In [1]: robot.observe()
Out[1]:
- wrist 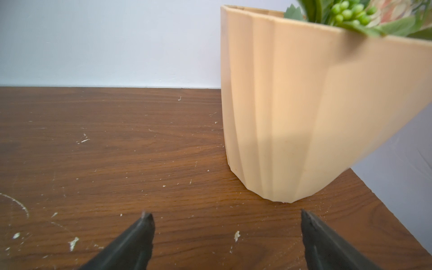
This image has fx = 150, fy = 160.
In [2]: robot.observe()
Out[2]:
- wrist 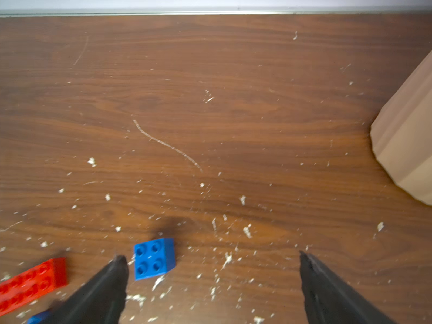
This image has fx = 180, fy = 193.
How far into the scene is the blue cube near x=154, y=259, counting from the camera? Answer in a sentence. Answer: The camera's distance to the blue cube near x=154, y=259 comes out to 182 millimeters.
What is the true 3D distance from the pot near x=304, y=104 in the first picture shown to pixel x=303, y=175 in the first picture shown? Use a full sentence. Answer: The straight-line distance between the pot near x=304, y=104 in the first picture shown and pixel x=303, y=175 in the first picture shown is 66 millimeters.
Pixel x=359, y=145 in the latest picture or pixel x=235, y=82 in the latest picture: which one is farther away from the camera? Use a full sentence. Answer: Of pixel x=359, y=145 in the latest picture and pixel x=235, y=82 in the latest picture, the one farther from the camera is pixel x=235, y=82 in the latest picture.
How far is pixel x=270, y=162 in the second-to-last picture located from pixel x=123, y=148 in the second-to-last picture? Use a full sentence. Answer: The 3D distance between pixel x=270, y=162 in the second-to-last picture and pixel x=123, y=148 in the second-to-last picture comes to 233 millimeters.
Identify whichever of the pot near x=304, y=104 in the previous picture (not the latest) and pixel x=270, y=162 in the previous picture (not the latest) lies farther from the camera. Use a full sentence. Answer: Of the pot near x=304, y=104 in the previous picture (not the latest) and pixel x=270, y=162 in the previous picture (not the latest), the camera is farther from pixel x=270, y=162 in the previous picture (not the latest).
